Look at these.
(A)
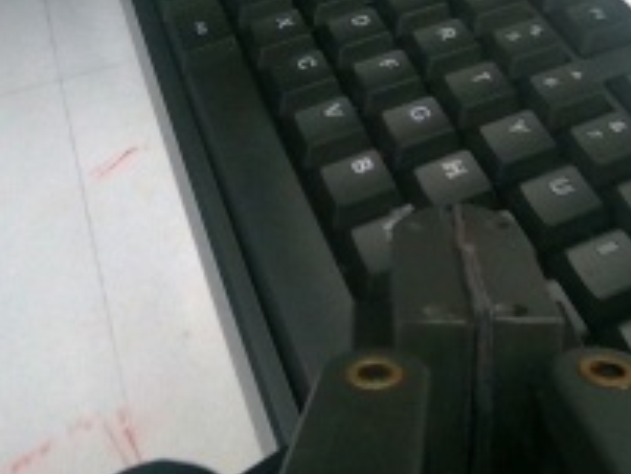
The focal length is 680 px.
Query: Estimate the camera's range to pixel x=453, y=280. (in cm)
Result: About 8.2 cm
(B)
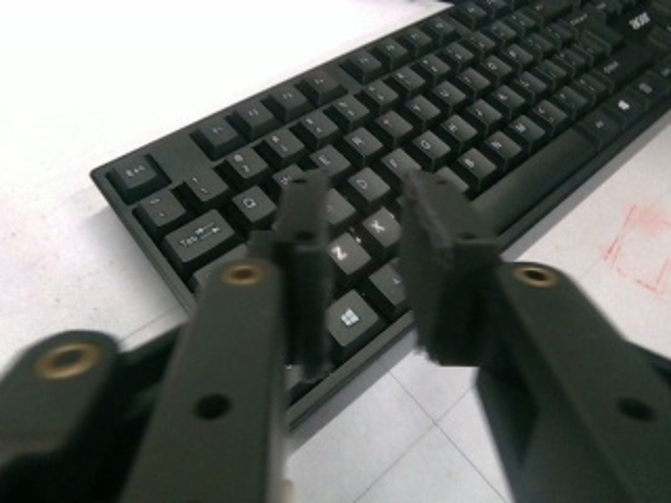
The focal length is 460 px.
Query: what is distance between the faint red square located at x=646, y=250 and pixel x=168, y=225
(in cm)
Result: About 20.6 cm
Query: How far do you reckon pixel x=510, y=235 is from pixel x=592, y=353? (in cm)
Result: About 13.1 cm
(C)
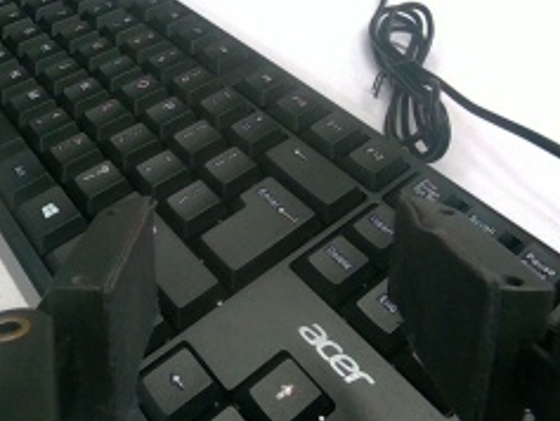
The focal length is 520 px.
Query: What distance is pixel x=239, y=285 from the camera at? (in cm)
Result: About 14.9 cm
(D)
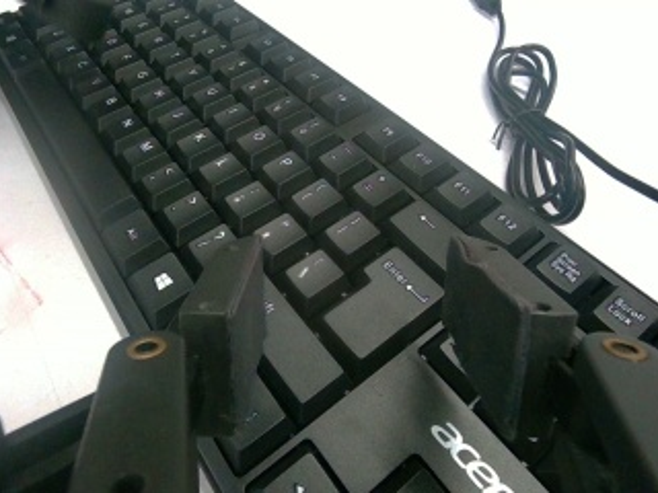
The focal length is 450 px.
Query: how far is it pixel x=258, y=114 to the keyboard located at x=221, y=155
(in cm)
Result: About 2.8 cm
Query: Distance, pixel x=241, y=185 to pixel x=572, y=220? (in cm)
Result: About 12.0 cm
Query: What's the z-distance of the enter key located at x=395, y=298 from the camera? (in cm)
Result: About 13.0 cm
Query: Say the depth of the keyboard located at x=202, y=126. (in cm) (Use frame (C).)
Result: About 18.6 cm
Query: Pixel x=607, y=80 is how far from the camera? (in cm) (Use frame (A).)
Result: About 16.4 cm
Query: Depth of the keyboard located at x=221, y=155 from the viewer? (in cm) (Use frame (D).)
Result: About 17.0 cm
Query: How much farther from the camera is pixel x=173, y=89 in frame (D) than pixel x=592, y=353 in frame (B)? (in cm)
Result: 14.0 cm
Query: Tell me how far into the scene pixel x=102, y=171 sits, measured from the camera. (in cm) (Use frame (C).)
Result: About 17.0 cm
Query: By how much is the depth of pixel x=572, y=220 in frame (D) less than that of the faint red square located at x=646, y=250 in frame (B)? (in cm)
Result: 4.2 cm
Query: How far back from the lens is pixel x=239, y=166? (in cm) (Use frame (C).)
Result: About 17.3 cm
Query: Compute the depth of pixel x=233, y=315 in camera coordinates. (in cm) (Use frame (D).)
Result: About 7.2 cm
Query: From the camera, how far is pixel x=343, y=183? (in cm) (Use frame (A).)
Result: About 15.2 cm
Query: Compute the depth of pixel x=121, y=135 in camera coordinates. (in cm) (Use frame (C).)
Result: About 18.1 cm
